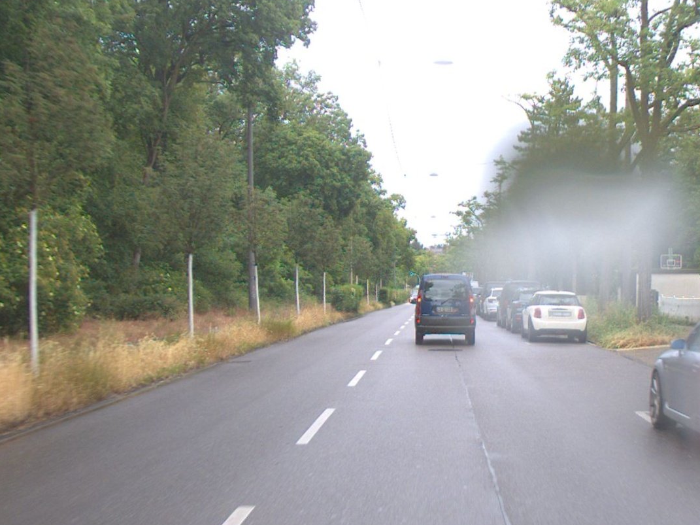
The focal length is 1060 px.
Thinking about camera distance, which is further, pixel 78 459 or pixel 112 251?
pixel 112 251

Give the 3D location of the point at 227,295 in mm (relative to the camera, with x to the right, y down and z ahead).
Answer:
(-6529, 1729, 58006)

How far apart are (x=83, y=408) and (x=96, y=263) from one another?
21091mm

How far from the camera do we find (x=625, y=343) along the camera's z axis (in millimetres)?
26963

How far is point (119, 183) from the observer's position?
40525 millimetres

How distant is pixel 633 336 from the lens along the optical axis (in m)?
26.9

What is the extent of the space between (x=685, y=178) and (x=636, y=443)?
5139 cm

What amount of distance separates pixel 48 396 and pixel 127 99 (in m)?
31.4

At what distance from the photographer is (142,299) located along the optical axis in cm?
4177

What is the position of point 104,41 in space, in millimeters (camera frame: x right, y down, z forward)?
(-9084, -7859, 40909)

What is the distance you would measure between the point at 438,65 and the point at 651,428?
51.7 ft

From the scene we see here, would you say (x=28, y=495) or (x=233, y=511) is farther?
(x=28, y=495)

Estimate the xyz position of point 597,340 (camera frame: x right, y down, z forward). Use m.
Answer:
(7.02, 2.09, 29.35)

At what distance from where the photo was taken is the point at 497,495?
7.65m

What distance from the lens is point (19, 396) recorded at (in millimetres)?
12480

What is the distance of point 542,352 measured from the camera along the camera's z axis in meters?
25.1

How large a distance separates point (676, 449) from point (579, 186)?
33628 mm

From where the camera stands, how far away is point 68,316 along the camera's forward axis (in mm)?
29496

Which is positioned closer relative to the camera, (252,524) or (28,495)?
(252,524)

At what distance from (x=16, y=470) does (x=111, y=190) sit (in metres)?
31.7

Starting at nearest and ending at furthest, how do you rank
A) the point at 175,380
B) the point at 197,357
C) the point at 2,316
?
the point at 175,380 < the point at 197,357 < the point at 2,316

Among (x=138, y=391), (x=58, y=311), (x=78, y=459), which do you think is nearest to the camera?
(x=78, y=459)

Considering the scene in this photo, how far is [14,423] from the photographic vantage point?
479 inches
